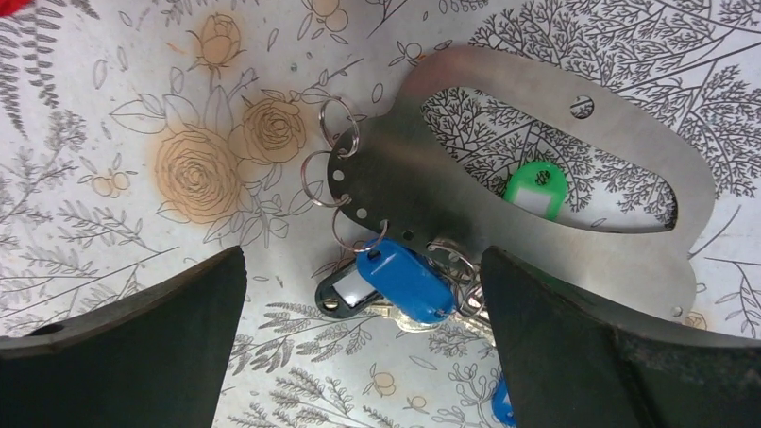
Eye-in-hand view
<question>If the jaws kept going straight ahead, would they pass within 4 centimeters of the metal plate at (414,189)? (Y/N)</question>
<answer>Y</answer>
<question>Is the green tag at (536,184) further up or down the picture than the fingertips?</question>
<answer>up</answer>
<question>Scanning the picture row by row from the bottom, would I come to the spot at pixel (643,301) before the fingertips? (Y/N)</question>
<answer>Y</answer>
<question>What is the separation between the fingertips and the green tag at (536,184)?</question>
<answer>7.2 centimeters</answer>
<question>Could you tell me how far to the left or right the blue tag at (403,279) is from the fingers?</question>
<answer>1.7 centimeters to the right</answer>
